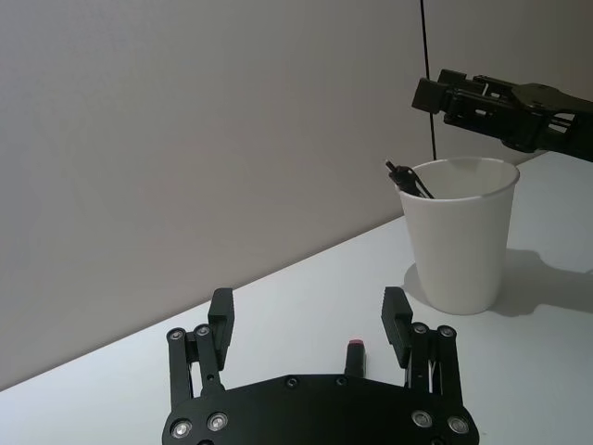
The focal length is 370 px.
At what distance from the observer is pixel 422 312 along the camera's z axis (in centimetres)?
32.0

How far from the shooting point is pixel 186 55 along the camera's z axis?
0.332m

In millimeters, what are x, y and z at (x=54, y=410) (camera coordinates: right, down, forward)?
(-211, 163, 316)

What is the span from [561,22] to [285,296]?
1.738ft

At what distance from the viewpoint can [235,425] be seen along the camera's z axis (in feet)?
0.325

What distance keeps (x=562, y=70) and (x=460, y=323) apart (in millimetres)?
464

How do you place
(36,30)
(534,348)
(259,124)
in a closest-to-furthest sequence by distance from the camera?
(534,348), (36,30), (259,124)

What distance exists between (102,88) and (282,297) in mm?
260

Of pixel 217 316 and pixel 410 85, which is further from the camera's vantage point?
pixel 410 85

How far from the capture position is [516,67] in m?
0.495

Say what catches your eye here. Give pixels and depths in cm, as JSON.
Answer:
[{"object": "pen holder", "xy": [460, 237], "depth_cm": 26.1}]

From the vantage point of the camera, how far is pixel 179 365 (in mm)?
132

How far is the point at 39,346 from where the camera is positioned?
35.9cm

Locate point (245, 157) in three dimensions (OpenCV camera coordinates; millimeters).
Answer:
(-53, -71, 384)

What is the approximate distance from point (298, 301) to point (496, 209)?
0.673 feet

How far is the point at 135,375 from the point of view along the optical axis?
333mm

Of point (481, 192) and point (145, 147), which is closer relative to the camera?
point (481, 192)

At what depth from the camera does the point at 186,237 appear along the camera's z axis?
38.6cm
